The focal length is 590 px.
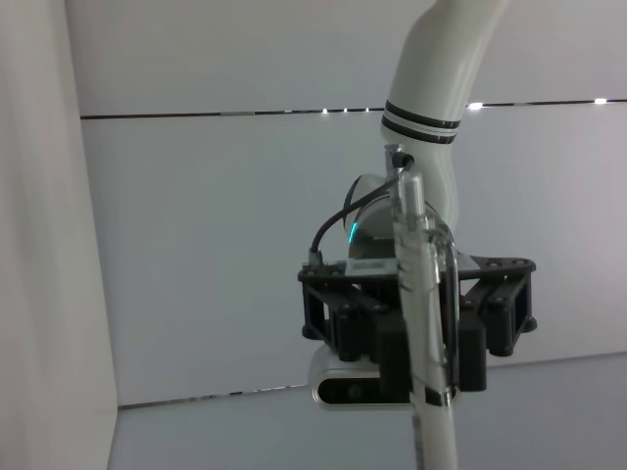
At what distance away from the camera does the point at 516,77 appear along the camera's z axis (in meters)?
0.849

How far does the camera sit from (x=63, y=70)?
25.48 inches

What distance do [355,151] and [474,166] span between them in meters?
0.182

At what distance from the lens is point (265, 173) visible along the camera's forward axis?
0.818 m

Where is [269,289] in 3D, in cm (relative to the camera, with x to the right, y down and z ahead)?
(-7.4, 7.7, 86.1)

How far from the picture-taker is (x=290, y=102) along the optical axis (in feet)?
2.620

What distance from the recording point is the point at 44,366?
0.508 meters

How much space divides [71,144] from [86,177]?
7.5 centimetres

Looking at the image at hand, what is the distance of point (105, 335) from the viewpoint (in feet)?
2.618

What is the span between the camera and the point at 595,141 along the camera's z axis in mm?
895

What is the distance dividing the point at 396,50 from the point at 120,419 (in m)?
0.640

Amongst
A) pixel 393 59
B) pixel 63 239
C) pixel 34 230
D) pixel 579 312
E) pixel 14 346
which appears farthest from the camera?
pixel 579 312

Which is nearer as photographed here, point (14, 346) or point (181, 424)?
point (14, 346)

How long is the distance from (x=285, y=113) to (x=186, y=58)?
0.472 feet

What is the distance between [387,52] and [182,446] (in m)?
0.587

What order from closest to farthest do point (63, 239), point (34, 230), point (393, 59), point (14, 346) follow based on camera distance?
1. point (14, 346)
2. point (34, 230)
3. point (63, 239)
4. point (393, 59)

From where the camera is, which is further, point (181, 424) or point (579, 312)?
point (579, 312)

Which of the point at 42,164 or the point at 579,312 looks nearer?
the point at 42,164

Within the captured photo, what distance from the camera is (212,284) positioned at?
84.6cm

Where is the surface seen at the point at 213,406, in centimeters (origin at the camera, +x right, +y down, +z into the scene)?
(-15.7, 25.0, 87.3)

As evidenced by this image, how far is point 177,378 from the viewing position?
0.875 metres

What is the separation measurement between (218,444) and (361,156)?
434 millimetres

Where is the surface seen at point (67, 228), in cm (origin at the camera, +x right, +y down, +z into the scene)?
(-26.1, -0.8, 61.7)
